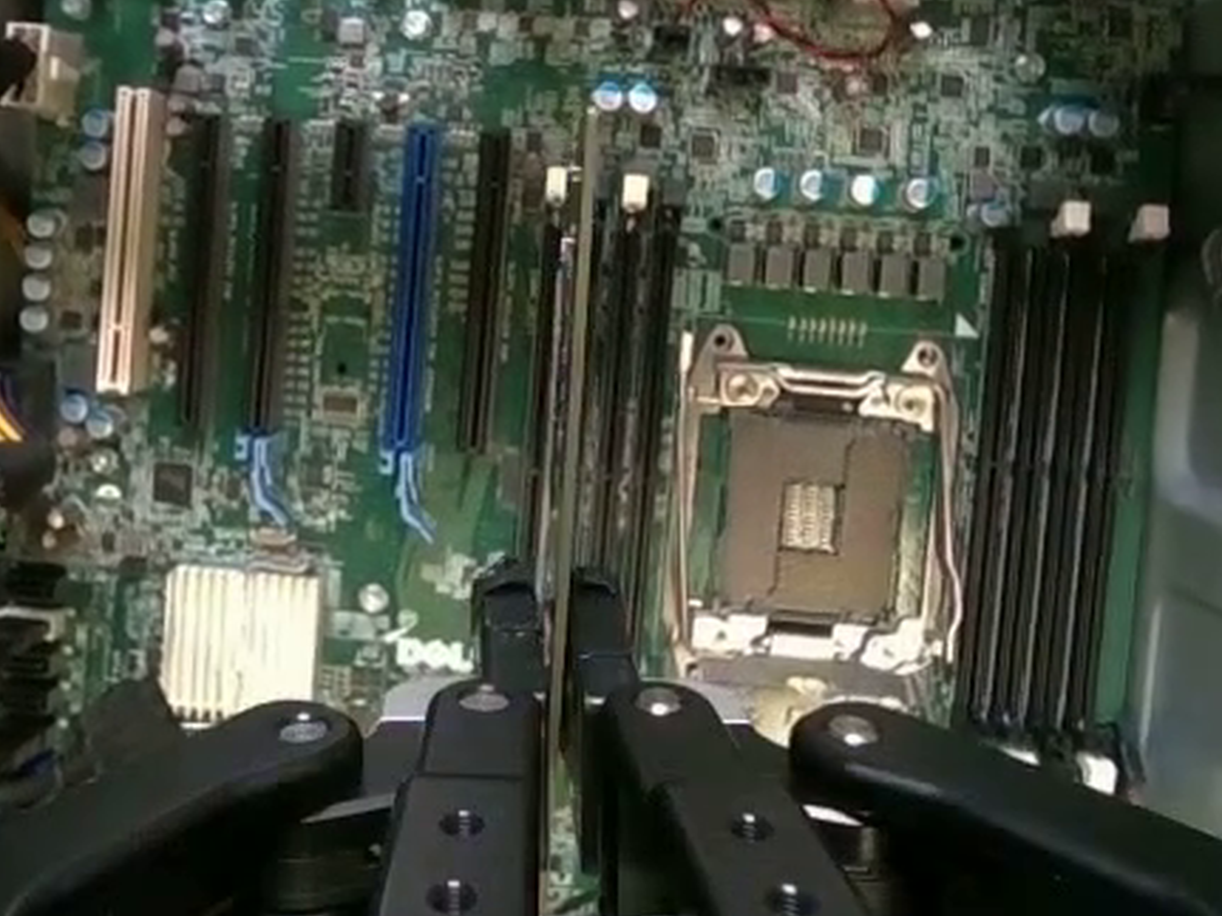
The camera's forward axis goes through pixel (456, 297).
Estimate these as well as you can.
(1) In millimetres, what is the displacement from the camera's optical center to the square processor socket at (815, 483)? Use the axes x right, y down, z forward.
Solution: (100, 52, 312)
